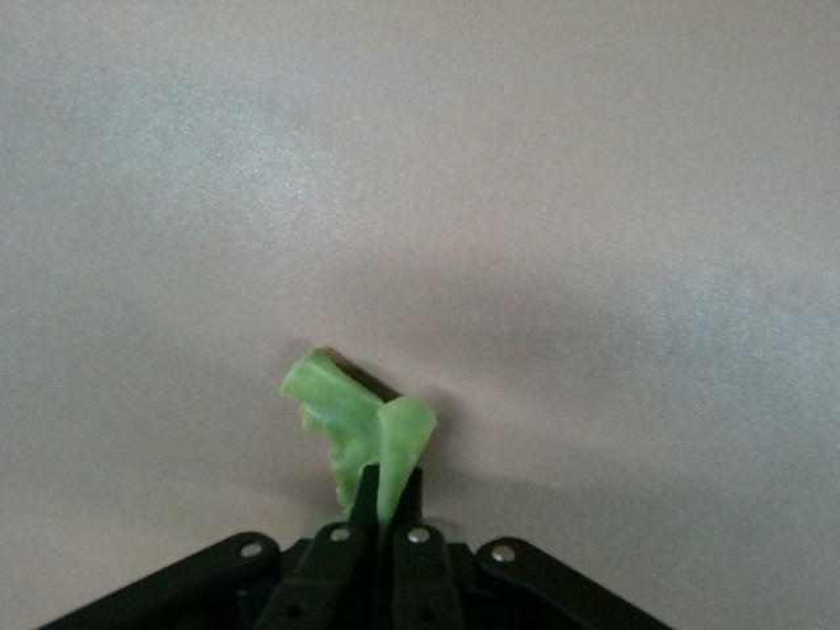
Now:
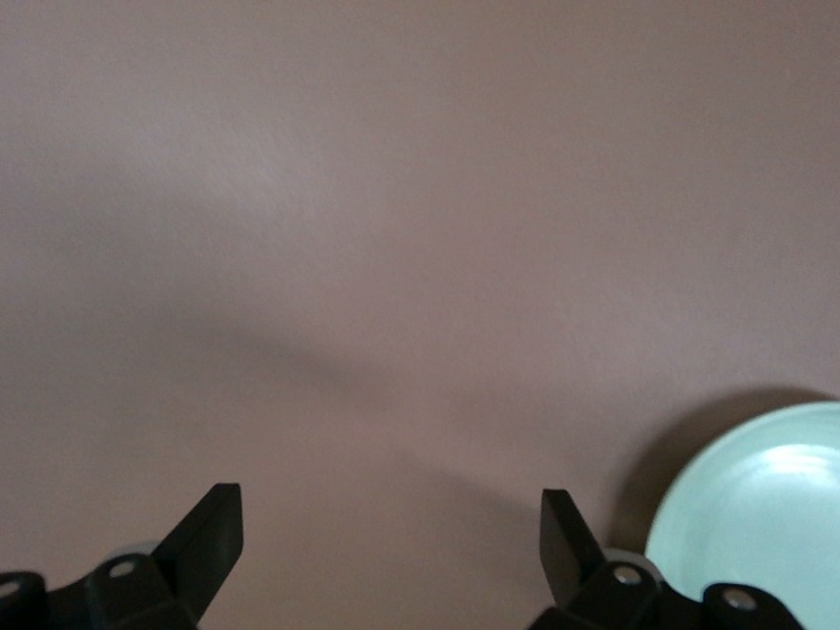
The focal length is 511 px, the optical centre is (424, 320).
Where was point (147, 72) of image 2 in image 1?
[125, 263]
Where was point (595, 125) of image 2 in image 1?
out of view
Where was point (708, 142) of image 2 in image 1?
out of view
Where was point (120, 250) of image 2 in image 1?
[125, 568]
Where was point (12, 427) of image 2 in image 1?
out of view
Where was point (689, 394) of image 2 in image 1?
out of view
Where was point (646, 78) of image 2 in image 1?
out of view
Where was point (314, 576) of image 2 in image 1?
out of view
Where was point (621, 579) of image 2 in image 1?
on the gripper
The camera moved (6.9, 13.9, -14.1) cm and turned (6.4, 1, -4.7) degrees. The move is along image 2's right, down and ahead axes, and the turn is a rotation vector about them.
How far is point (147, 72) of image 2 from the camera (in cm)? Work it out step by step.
Match in image 1: (125, 263)
Lens distortion: small
Without the rotation = (125, 263) rotated by (-6.4, -1, 4.7) degrees = (119, 295)
Shift in y = 295 - 72 = 223 px
Pixels from centre = 295 - 320 = -25 px
Depth = (focal length * move down - pixels from centre * move ahead) / shift = (511 * 13.9 - (-25) * (-14.1)) / 223 = (7102.9 - 352.5) / 223 = 6750.4 / 223 = 30.3 cm
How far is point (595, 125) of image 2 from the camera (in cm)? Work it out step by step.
Match in image 1: out of view, so can't triangulate
Estimated depth ~ 29.1 cm
